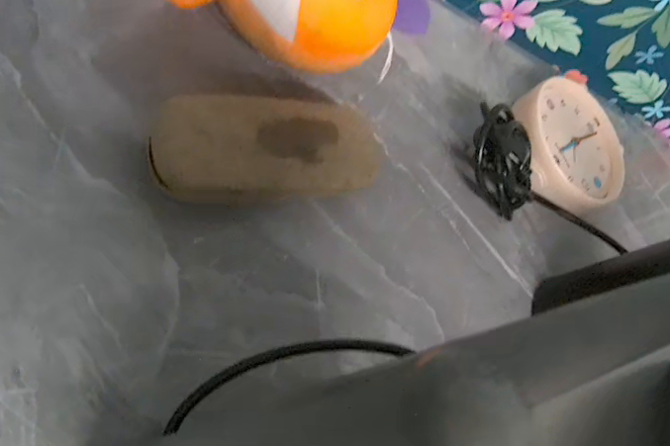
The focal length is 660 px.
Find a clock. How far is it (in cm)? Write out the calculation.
Position in the image: (578, 170)
Opposite edges: (555, 76), (587, 210)
Apparent size = sqrt((587 - 555)^2 + (210 - 76)^2) = 138 px
Physical size: about 12.5 cm
Depth = focal length * physical size / apparent size = 660 * 12.5 / 138 = 59.8 cm
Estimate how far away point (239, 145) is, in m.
0.397
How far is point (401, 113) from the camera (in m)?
0.548
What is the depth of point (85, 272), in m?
0.354
